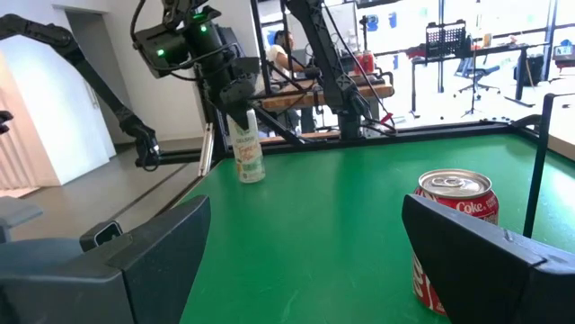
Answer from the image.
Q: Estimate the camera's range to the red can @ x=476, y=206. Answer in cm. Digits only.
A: 20.5
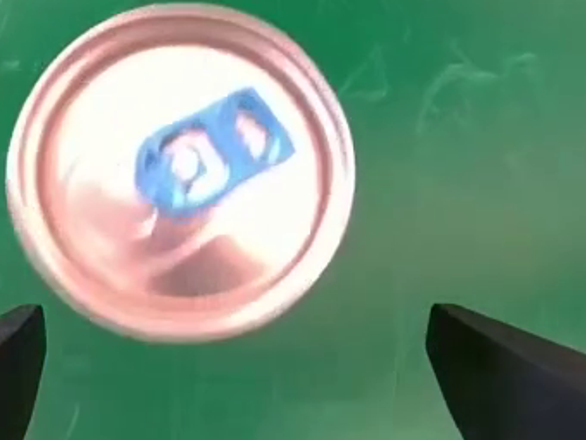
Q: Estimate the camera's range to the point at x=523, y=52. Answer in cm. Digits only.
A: 26.7
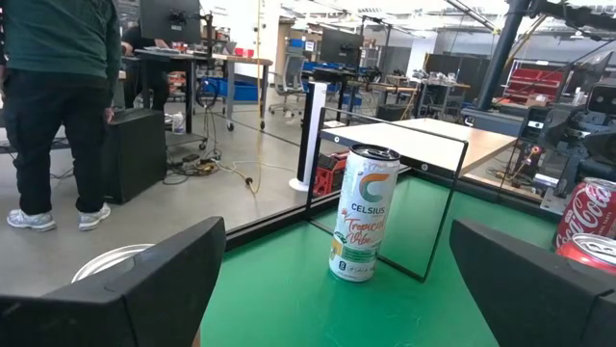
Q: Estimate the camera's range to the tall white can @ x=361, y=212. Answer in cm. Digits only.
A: 33.3
